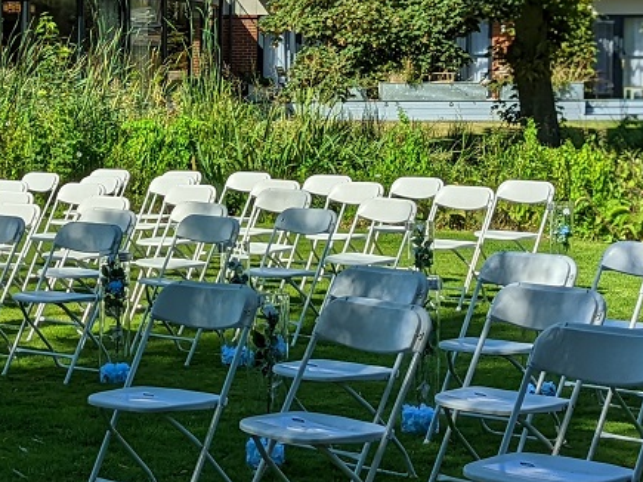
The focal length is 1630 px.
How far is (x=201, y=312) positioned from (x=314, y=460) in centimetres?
104

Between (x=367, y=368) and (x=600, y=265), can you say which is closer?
(x=367, y=368)

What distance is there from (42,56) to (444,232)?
570cm

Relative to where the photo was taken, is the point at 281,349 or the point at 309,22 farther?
the point at 309,22

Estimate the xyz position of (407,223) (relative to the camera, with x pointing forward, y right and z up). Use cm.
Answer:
(1026, 53, 11)

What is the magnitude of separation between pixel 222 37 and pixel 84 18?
6626mm

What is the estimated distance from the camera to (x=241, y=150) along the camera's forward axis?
15.3 meters

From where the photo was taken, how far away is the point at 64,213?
13.6m

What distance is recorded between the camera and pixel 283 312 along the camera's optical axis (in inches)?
369

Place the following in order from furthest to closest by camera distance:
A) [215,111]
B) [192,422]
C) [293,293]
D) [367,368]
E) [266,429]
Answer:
[215,111] → [293,293] → [192,422] → [367,368] → [266,429]

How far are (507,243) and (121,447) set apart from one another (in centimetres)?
768

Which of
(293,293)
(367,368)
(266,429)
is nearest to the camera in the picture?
(266,429)

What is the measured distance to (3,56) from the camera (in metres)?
18.5

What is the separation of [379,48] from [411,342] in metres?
11.0

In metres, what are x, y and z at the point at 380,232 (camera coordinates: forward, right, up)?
(12.46, 0.44, 0.06)

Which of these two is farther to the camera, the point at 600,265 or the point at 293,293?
the point at 293,293

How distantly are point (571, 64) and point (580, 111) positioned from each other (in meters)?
2.87

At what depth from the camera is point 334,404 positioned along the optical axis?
798cm

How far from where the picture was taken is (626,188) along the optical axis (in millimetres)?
14125

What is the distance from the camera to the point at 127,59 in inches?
752

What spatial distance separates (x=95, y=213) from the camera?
10.3 meters

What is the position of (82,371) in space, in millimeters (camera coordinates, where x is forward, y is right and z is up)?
(8893, -1313, -721)

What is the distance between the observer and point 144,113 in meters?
16.2
